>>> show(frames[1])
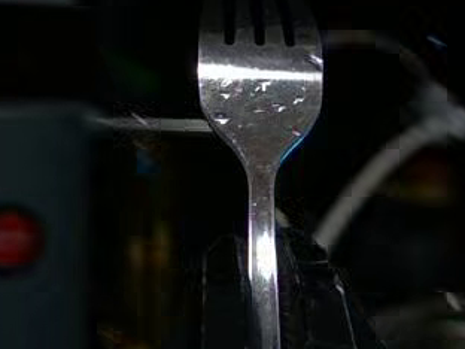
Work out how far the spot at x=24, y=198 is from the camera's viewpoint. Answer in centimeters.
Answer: 37.4
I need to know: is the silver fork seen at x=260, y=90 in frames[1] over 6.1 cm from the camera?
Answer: Yes.
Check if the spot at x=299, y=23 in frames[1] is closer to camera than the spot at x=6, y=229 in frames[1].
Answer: Yes.
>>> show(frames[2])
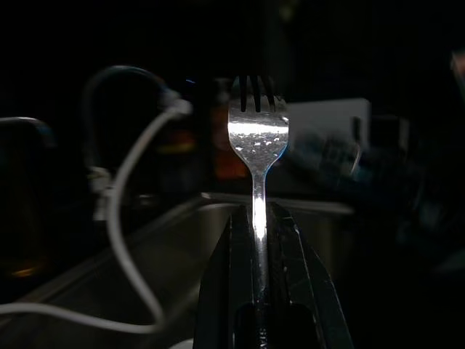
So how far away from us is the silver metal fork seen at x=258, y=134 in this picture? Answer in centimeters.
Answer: 12.1
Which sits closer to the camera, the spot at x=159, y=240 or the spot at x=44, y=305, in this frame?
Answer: spot at x=44, y=305
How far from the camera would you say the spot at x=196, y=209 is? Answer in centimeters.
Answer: 68.8
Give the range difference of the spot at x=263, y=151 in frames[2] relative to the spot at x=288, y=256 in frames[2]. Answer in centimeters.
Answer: 4.2
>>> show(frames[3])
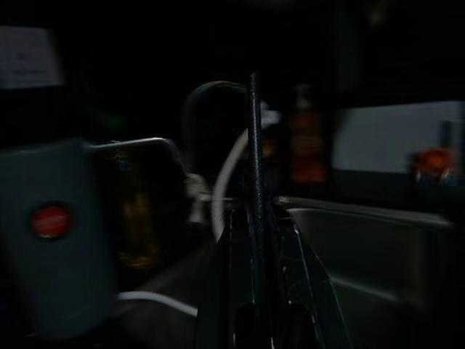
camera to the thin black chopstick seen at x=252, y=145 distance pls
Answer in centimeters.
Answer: 10.9
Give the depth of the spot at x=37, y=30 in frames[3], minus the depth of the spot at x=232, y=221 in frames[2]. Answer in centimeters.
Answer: 31.8
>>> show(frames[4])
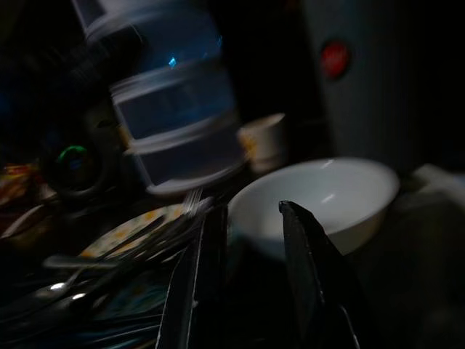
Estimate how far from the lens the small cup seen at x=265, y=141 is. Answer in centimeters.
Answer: 50.0
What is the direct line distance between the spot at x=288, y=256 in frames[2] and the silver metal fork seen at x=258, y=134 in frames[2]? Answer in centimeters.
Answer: 5.9
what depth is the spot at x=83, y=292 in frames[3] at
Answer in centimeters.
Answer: 37.0
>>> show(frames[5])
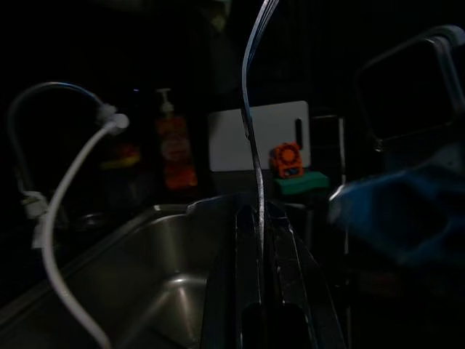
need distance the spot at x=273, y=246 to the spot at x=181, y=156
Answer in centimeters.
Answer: 70.3
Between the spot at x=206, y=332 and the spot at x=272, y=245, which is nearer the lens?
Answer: spot at x=206, y=332
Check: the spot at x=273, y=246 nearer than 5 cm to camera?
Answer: No.
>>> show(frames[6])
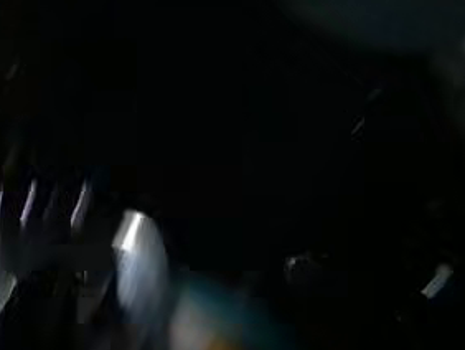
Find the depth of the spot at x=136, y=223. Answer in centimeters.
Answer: 16.3
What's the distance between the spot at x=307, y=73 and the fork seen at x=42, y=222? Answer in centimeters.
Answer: 18.7
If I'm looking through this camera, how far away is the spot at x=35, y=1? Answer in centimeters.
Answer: 30.5
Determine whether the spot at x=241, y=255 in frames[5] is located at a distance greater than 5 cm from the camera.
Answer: Yes.
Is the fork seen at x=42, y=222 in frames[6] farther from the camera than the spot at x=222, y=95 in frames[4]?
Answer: No.
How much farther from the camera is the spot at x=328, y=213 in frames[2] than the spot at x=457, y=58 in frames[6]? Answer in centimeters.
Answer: 25.7
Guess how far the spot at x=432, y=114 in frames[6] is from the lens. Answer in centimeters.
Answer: 31.3
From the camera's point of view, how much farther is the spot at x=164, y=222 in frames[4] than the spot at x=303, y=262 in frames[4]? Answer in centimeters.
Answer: 30.7
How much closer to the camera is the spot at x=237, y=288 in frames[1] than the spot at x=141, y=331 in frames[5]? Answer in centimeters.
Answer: 47.8
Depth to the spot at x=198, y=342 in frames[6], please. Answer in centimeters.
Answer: 16.6
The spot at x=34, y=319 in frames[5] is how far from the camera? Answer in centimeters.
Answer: 42.1
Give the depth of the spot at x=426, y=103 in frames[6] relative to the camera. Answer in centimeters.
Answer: 31.8
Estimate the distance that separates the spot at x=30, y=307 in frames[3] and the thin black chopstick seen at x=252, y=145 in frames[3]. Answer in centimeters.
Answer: 40.4
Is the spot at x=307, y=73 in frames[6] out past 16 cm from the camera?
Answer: Yes.
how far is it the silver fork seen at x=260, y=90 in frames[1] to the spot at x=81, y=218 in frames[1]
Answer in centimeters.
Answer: 31.1
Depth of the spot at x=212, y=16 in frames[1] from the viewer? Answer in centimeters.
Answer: 12.9
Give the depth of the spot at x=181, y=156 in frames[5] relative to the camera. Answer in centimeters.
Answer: 76.5
